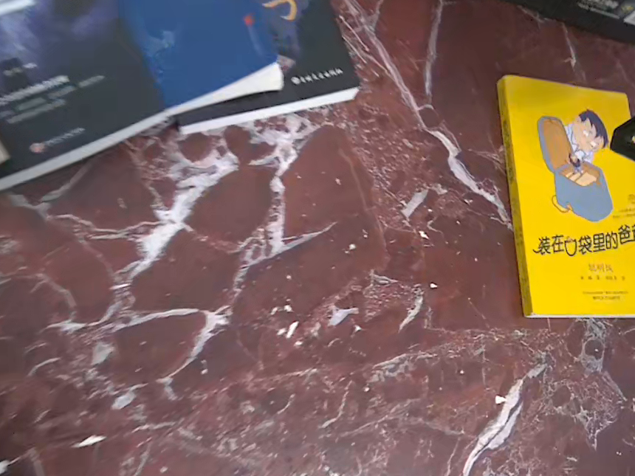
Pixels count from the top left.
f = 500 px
- farthest of the spot at pixel column 554, row 142 and the spot at pixel column 467, row 345: The spot at pixel column 554, row 142
- the spot at pixel column 174, row 464 z distance from camera: 31.5 cm
- the spot at pixel column 538, row 423 depth from viewpoint: 40.2 cm
- the spot at pixel column 614, row 60 to the spot at pixel column 496, row 258 dist: 28.4 cm
- the spot at pixel column 496, row 258 z distance from camera: 42.7 cm
- nearer item, the spot at pixel column 614, row 60 vs the spot at pixel column 413, row 371: The spot at pixel column 413, row 371
